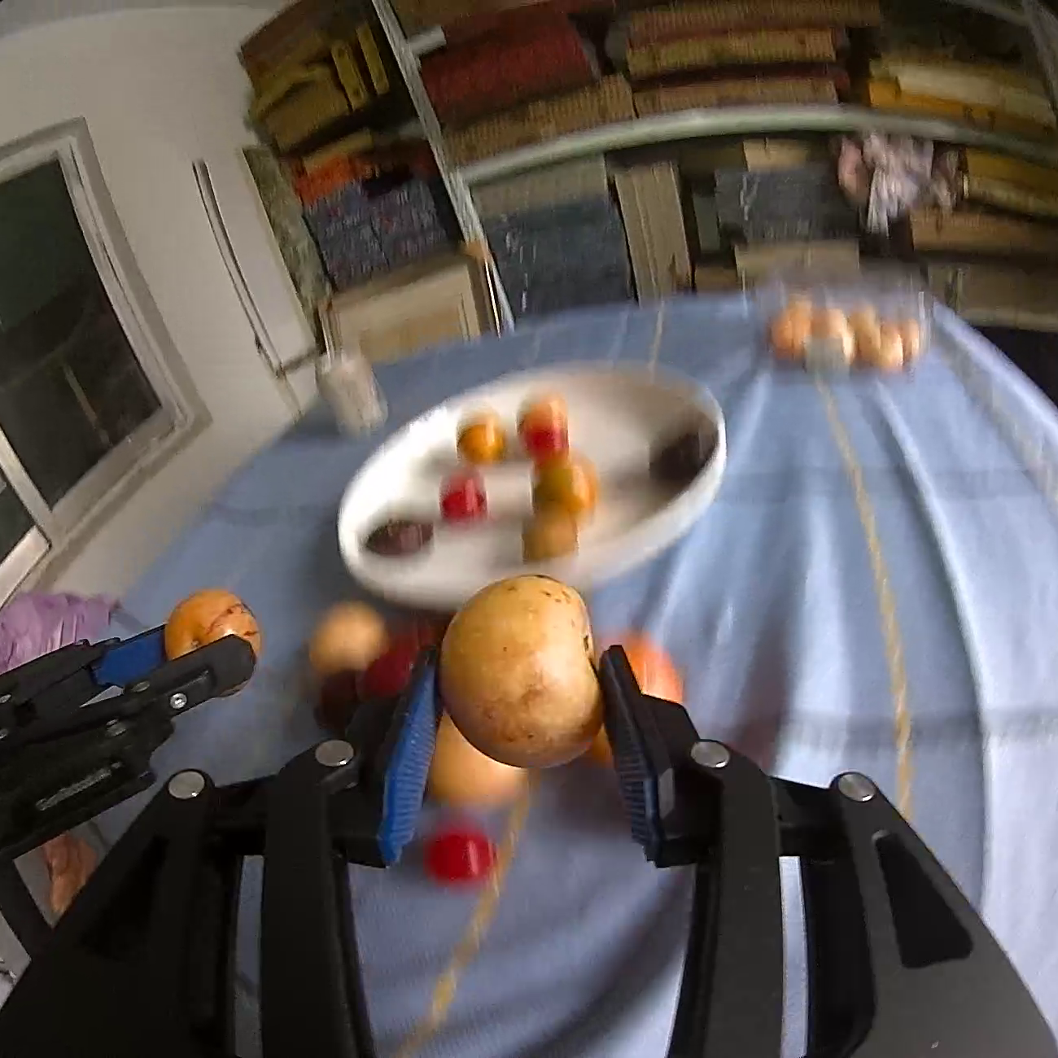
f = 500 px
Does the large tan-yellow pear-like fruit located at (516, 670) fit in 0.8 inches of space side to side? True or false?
false
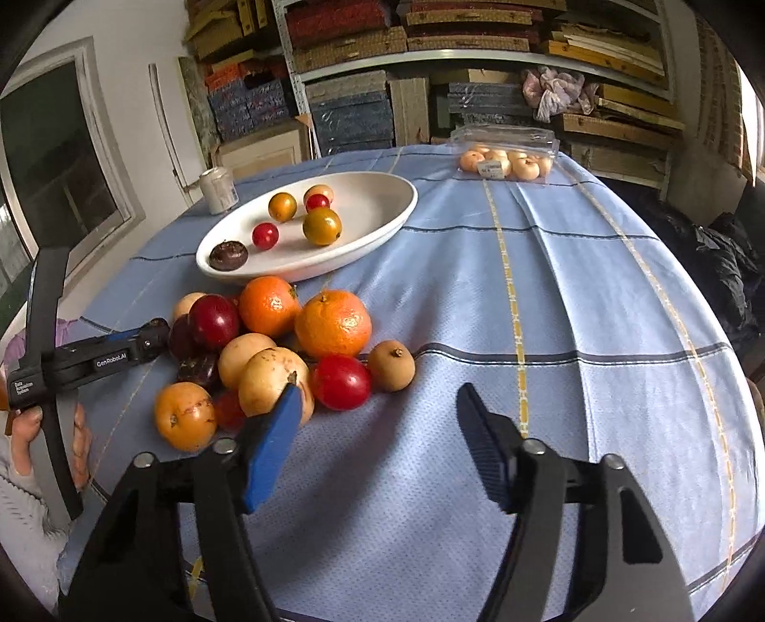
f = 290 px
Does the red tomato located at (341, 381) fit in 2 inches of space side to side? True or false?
true
